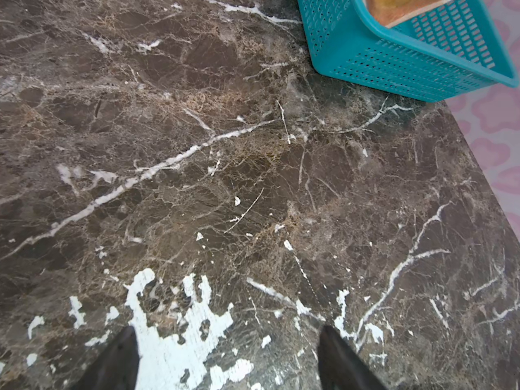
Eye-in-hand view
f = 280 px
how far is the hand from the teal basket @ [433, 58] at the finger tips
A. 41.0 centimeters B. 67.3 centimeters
A

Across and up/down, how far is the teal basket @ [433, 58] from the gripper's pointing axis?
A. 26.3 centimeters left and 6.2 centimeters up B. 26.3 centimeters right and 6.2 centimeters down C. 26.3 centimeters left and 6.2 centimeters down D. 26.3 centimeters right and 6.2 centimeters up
D

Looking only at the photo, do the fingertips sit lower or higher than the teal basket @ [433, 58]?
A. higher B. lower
B

